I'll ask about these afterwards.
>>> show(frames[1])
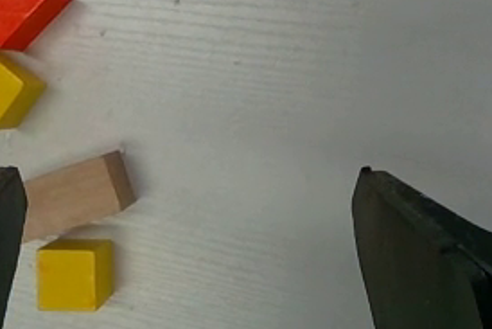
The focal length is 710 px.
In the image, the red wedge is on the left.
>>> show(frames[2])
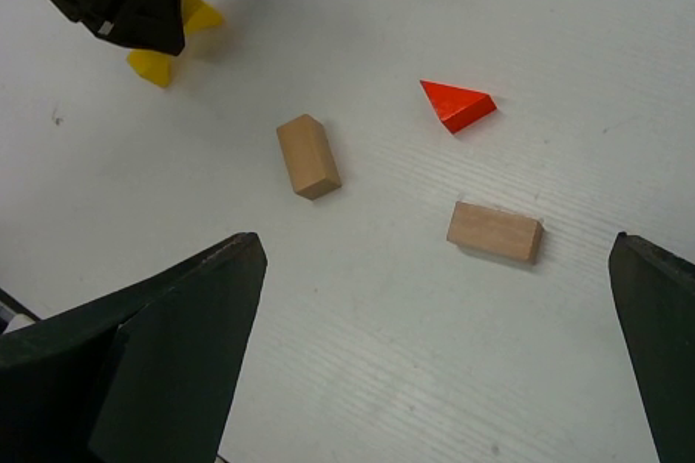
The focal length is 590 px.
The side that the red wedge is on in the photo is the right.
